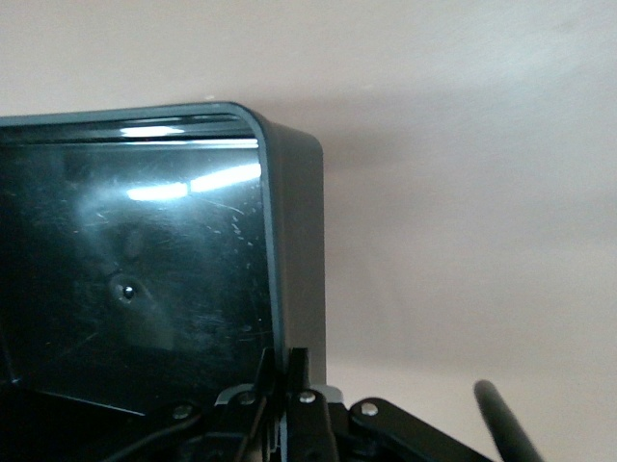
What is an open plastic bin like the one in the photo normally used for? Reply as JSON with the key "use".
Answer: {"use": "holding or storing items"}
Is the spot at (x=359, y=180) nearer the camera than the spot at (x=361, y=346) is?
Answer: Yes
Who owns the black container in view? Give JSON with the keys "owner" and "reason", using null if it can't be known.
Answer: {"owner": null, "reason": "The photo doesn't show who owns it."}
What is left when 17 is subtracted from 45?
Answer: Subtracting 17 from 45 leaves 28.
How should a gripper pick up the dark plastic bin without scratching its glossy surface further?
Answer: Grip the rim gently, without sliding.
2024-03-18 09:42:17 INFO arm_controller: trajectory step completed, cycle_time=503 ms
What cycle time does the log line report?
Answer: 503 ms
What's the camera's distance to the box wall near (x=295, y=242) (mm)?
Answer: 156 millimeters
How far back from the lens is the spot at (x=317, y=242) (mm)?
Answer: 200 millimeters
